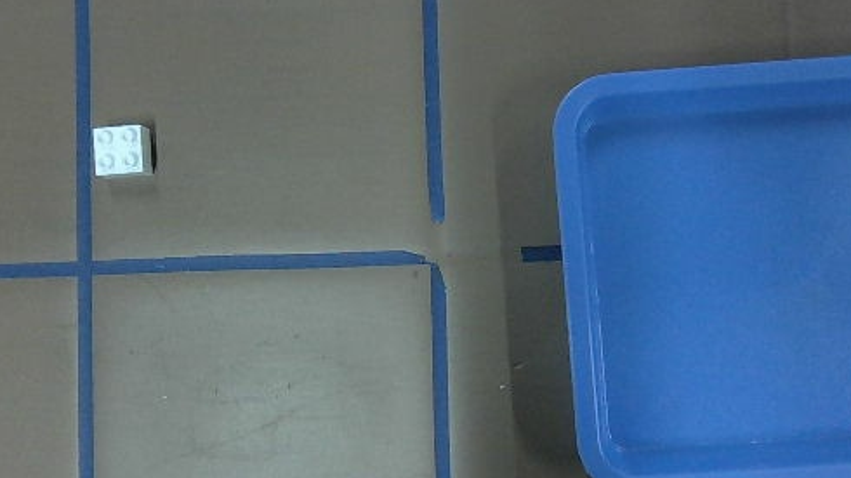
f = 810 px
[request] To bring the tray seen at (759, 214) to the white block seen at (122, 146), should the robot move it toward the left or the right side of the image? Answer in JSON.
[reply] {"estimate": "left"}
[request] Is the white block seen at (122, 146) too wide to fit in a gripper that opens to 0.018 meters? Answer in JSON.
[reply] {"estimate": true}
